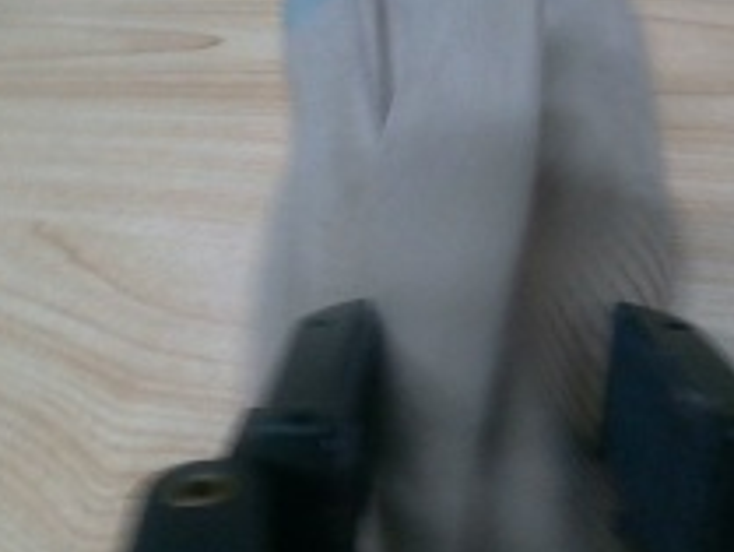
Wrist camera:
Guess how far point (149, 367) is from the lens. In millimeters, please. 151 mm
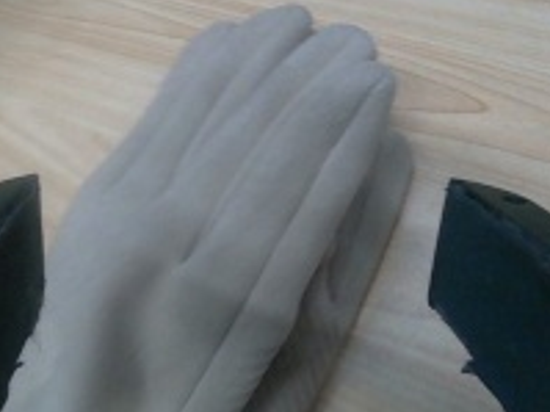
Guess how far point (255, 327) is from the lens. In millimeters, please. 149 mm
